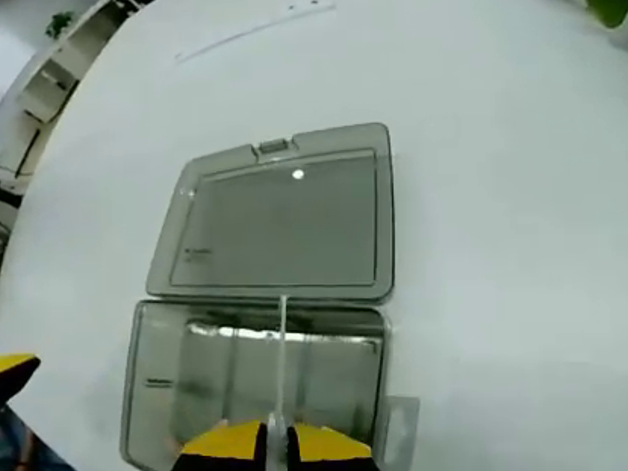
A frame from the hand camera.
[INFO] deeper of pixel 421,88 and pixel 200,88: Pixel 200,88
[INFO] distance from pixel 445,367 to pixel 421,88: 20.9 cm
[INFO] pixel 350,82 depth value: 26.4 cm
